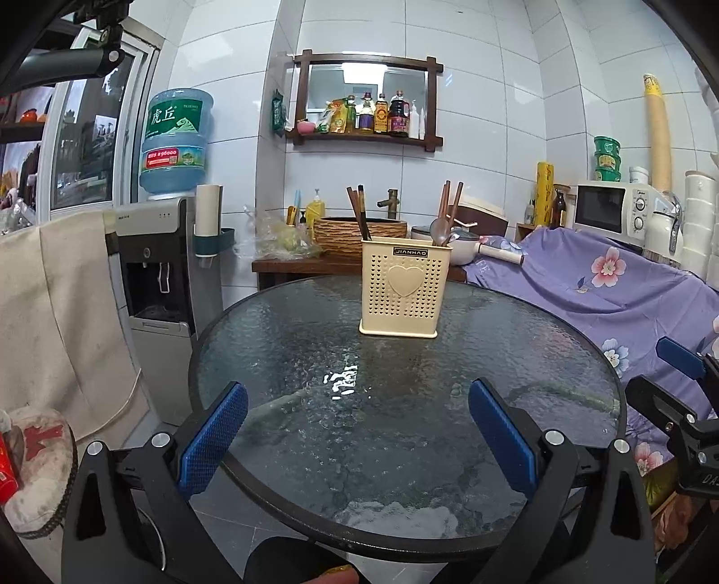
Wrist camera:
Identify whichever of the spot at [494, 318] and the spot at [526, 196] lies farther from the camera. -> the spot at [526, 196]
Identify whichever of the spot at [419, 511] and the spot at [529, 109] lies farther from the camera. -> the spot at [529, 109]
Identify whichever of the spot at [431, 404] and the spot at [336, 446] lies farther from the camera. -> the spot at [431, 404]
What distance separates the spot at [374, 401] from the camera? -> 12.0 in
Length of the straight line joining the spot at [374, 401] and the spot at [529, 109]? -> 71.0 in
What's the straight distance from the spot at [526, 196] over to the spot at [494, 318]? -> 47.4 in
